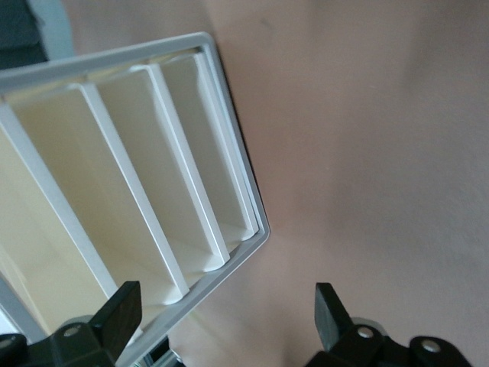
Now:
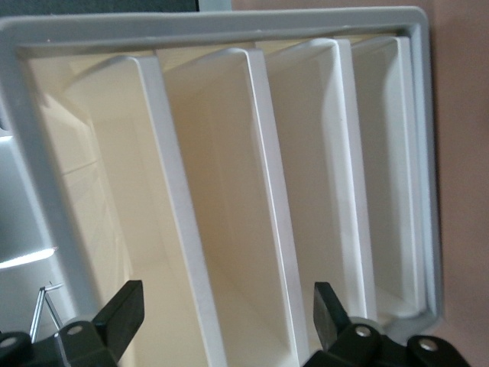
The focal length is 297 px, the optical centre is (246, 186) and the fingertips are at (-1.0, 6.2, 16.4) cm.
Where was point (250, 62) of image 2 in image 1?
[86, 93]
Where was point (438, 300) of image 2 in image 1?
[264, 222]
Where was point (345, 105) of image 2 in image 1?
[167, 110]
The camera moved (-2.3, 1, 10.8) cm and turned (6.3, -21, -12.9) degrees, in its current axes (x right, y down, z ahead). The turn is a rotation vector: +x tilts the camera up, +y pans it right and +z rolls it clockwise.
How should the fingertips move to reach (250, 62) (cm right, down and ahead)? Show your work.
In image 1: (86, 93)
Lens distortion: small
Corrected for the turn = (86, 93) rotated by (-6.3, 21, 12.9) degrees = (227, 118)
Disparity in y = 118 - 62 = 56 px
Pixels from centre = 118 - 186 = -68 px
Depth = (focal length × move down - pixels from centre × move ahead) / disparity = (297 × 1 - (-68) × 10.8) / 56 = (297 - (-734.4)) / 56 = 1031.4 / 56 = 18.4 cm
Right of the camera = (x - centre x) × depth / focal length = (250 - 246) × 18.4 / 297 = 0.2 cm
Down from the camera = (y - centre y) × depth / focal length = (62 - 186) × 18.4 / 297 = -7.7 cm
Offset = (right, down, depth) - fingertips = (0.2, -7.7, 18.4) - (-1.0, 6.2, 16.4) = (1.2, -13.9, 2.0) cm
Between the fingers? no
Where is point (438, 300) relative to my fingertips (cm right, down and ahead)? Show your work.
In image 1: (264, 222)
Lens distortion: small
Corrected for the turn = (264, 222) rotated by (-6.3, 21, 12.9) degrees = (368, 277)
Disparity in x = 368 - 438 = -70 px
Pixels from centre = 368 - 246 = 122 px
Depth = (focal length × move right - pixels from centre × move ahead) / disparity = (297 × (-2.3) - 122 × 10.8) / (-70) = (-683.1 - 1317.6) / (-70) = -2000.7 / (-70) = 28.6 cm
Right of the camera ≈ 18.6 cm
Down from the camera ≈ 11.1 cm
Offset = (right, down, depth) - fingertips = (18.6, 11.1, 28.6) - (-1.0, 6.2, 16.4) = (19.6, 4.9, 12.2) cm
Between the fingers? no
